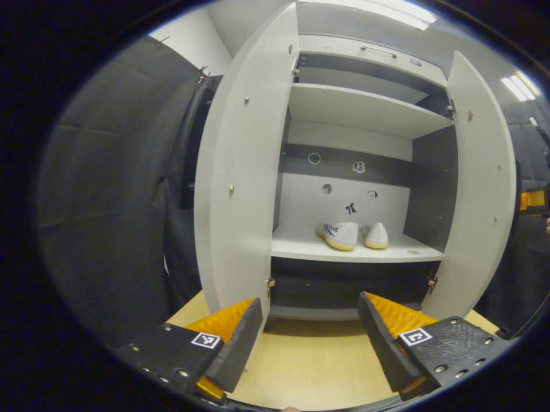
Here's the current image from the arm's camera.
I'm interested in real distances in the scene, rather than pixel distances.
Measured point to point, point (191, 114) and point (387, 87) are 1011 mm apart.
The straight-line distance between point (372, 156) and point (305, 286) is 592 mm.
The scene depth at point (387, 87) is 434 mm.
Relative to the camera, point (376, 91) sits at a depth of 486 mm.
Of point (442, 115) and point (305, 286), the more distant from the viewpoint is point (305, 286).
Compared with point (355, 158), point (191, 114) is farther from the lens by 271 mm.
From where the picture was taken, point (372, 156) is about 592 mm away.
